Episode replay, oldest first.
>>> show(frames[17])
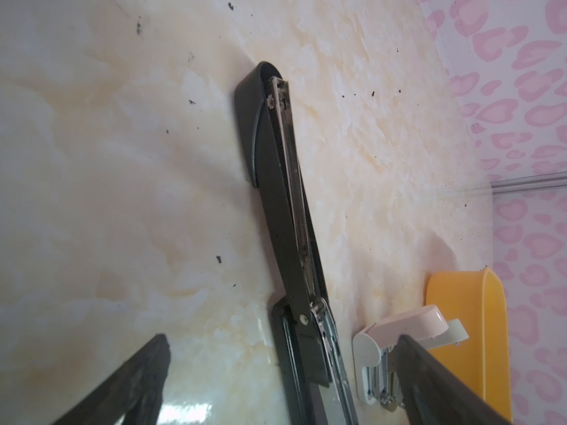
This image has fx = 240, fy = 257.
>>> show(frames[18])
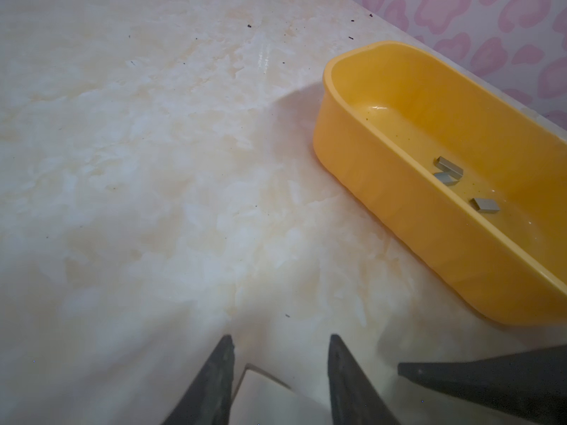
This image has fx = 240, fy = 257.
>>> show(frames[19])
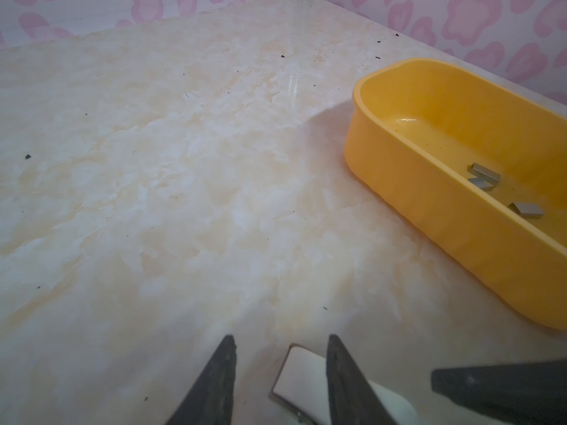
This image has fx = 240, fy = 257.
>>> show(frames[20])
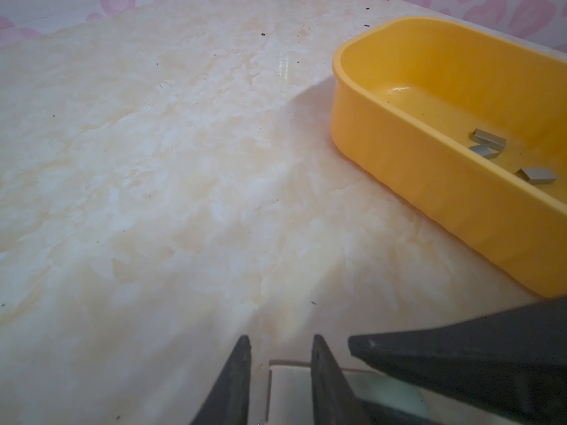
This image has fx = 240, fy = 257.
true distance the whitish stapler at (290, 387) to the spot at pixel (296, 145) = 17.5 cm
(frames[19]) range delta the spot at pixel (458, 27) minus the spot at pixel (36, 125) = 24.5 cm
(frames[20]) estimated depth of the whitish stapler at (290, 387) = 12.3 cm
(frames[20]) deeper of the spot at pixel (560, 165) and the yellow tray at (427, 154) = The spot at pixel (560, 165)
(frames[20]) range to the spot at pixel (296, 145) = 22.4 cm
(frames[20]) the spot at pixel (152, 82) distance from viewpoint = 27.0 cm
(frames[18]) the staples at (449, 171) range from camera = 24.9 cm
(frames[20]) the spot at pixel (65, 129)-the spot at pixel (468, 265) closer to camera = The spot at pixel (468, 265)
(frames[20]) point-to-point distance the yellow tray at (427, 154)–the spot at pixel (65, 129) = 30.9 cm
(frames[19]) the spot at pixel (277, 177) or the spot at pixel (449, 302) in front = The spot at pixel (449, 302)
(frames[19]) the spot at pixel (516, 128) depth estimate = 23.6 cm
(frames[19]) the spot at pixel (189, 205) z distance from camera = 19.8 cm
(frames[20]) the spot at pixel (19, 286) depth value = 14.5 cm
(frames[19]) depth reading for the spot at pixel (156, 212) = 19.0 cm
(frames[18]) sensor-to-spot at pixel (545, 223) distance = 21.6 cm
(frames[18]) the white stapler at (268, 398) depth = 12.0 cm
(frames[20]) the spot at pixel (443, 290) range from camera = 15.7 cm
